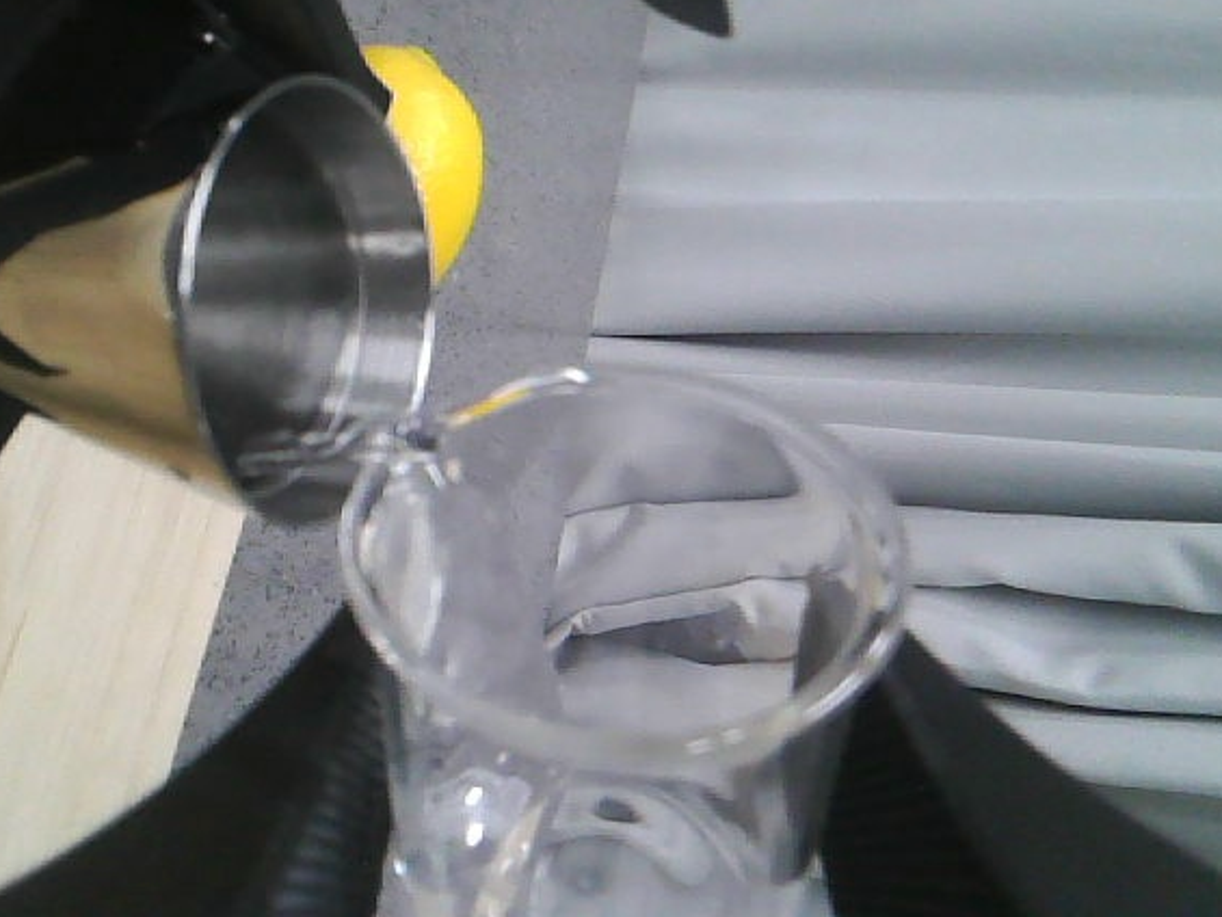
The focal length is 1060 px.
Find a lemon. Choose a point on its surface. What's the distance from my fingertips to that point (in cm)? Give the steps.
Where the fingertips would meet: pixel (625, 662), depth ≈ 11.7 cm
Lemon: pixel (431, 117), depth ≈ 30.0 cm
Forward = object depth - fingertip depth = 30.0 - 11.7 = 18.3 cm
Right of the fingertips ≈ -5.4 cm
Down from the fingertips ≈ -10.4 cm
Distance = sqrt(forward^2 + right^2 + down^2) = sqrt(18.3^2 + (-5.4)^2 + (-10.4)^2) = 21.7 cm
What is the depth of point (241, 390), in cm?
12.3
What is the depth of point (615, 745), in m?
0.073
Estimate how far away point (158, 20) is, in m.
0.140
